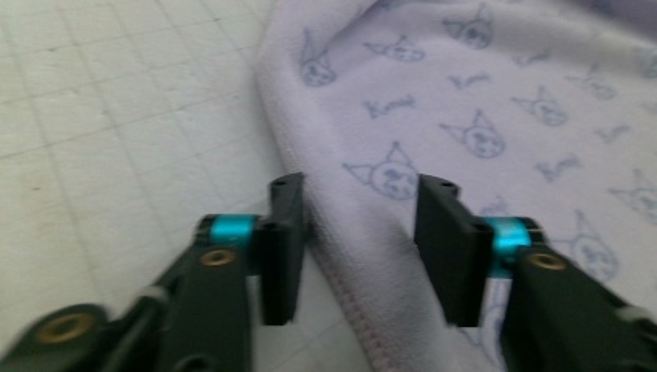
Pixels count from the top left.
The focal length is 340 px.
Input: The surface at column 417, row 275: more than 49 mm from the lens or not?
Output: Yes
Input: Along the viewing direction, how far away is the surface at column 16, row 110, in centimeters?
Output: I'd estimate 11.4 cm.
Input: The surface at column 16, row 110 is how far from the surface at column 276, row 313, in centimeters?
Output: About 11.6 cm.
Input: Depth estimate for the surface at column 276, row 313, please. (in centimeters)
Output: About 7.5 cm.
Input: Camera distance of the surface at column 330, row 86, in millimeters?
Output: The surface at column 330, row 86 sits about 141 mm away.
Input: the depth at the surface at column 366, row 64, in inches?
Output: The depth is 6.1 in.
